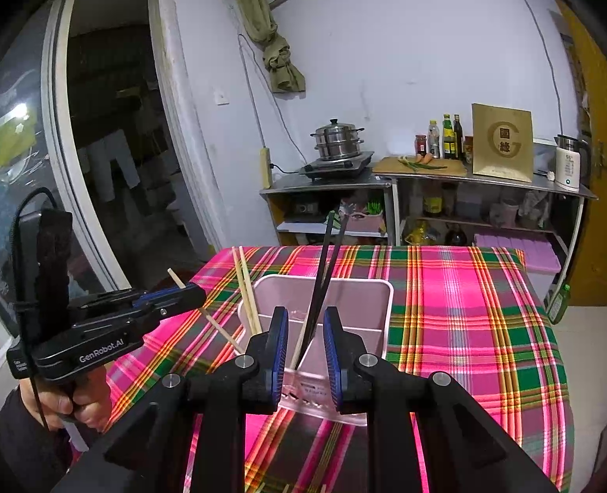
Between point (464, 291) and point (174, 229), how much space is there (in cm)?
305.4

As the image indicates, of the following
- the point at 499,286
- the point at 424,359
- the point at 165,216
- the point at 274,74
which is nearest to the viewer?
the point at 424,359

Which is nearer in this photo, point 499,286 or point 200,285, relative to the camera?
point 499,286

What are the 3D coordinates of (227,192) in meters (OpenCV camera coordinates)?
(-0.394, -0.280, 1.184)

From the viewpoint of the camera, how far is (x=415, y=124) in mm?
1181

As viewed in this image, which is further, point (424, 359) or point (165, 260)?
point (165, 260)

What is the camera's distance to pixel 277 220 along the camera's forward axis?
4.930 ft

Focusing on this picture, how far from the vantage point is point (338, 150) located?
1208mm

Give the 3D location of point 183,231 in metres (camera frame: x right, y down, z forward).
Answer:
(-1.428, -0.188, 2.614)

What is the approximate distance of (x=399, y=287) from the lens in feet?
1.34

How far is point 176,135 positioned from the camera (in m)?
1.04

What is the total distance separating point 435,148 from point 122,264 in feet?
10.31

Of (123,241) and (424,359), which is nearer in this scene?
(424,359)

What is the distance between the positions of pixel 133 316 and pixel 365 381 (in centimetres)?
14.5

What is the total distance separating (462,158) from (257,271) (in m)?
1.23

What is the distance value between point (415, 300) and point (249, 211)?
1119 millimetres

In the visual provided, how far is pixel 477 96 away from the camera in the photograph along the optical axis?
887 mm

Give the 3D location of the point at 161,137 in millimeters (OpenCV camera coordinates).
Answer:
(-1716, -1339, 2342)

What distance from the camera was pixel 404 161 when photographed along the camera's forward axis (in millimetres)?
1034

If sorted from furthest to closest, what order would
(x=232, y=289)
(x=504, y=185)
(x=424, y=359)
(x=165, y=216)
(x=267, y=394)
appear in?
1. (x=165, y=216)
2. (x=504, y=185)
3. (x=232, y=289)
4. (x=424, y=359)
5. (x=267, y=394)

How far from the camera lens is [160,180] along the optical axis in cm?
251.0

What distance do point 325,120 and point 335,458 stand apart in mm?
1660

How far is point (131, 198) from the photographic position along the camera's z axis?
2218 millimetres
